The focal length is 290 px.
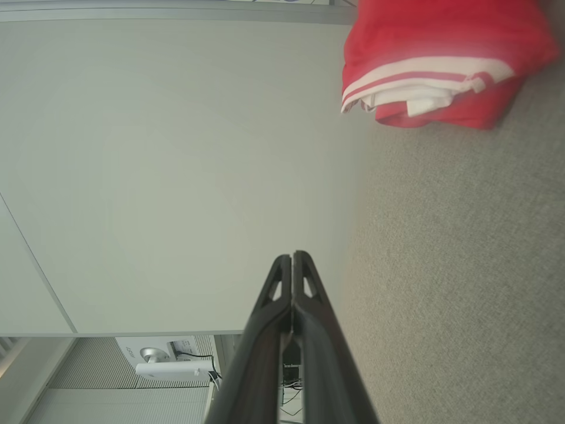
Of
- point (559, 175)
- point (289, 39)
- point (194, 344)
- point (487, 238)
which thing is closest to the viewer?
point (559, 175)

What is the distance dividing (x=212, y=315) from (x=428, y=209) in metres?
0.870

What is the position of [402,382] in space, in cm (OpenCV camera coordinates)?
(12.2, 17.3, 27.8)

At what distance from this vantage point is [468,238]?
19.0 centimetres

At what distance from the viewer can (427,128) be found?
0.245 meters

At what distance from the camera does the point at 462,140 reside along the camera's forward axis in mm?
201

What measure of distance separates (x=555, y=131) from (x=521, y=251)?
0.206ft

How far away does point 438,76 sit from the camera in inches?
6.50

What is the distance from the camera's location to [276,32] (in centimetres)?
64.1

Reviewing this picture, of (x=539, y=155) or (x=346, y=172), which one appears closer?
(x=539, y=155)

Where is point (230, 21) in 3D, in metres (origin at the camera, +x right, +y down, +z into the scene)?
(-0.107, -0.390, 0.626)

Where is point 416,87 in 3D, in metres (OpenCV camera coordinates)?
(0.086, -0.080, 0.189)

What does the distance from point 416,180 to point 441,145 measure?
0.042 metres

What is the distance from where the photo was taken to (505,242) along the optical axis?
16.1cm

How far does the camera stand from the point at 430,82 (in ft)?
0.566

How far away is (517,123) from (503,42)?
0.150 ft

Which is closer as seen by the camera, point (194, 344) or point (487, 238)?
point (487, 238)

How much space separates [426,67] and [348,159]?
1.925ft

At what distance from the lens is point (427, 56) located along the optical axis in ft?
0.564

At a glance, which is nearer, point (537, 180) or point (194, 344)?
point (537, 180)

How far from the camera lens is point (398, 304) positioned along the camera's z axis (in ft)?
0.940

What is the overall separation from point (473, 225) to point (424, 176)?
2.83 inches

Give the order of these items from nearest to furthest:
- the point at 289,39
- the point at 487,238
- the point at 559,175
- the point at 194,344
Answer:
the point at 559,175, the point at 487,238, the point at 289,39, the point at 194,344
